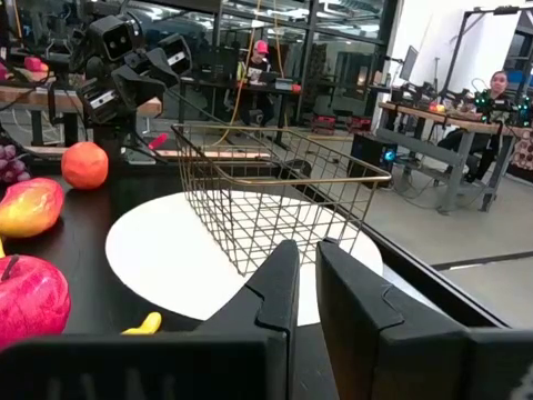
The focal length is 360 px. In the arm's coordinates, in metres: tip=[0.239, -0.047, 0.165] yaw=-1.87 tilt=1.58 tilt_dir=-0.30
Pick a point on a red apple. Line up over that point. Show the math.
Red apple: at (1, 306)
Spot straight below the gripper: below the image
Offset right in the image: about -0.183 m
Offset up in the image: about 0.107 m
Image right, in the arm's axes = (cos(yaw), sin(yaw)) = (cos(-1.87), sin(-1.87)) = (-0.295, -0.956)
Image up, in the arm's axes = (-sin(yaw), cos(yaw)) = (0.956, -0.295)
Move = offset right * image right + offset up * image up = -0.183 * (-0.295, -0.956) + 0.107 * (0.956, -0.295) = (0.156, 0.143) m
Goal = tip + move = (0.239, -0.047) + (0.156, 0.143) = (0.395, 0.096) m
Distance to move = sqrt(0.156^2 + 0.143^2) = 0.212 m
Lined up before moving (within 0.02 m)? 0.212 >= 0.02, so no
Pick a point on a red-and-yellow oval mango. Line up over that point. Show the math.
Red-and-yellow oval mango: at (27, 212)
Spot straight below the gripper: below the image
Offset right in the image: about -0.283 m
Offset up in the image: about 0.285 m
Image right, in the arm's axes = (cos(yaw), sin(yaw)) = (cos(-1.87), sin(-1.87)) = (-0.295, -0.956)
Image up, in the arm's axes = (-sin(yaw), cos(yaw)) = (0.956, -0.295)
Move = offset right * image right + offset up * image up = -0.283 * (-0.295, -0.956) + 0.285 * (0.956, -0.295) = (0.356, 0.186) m
Goal = tip + move = (0.239, -0.047) + (0.356, 0.186) = (0.595, 0.139) m
Distance to move = sqrt(0.356^2 + 0.186^2) = 0.402 m
Lined up before moving (within 0.02 m)? 0.402 >= 0.02, so no
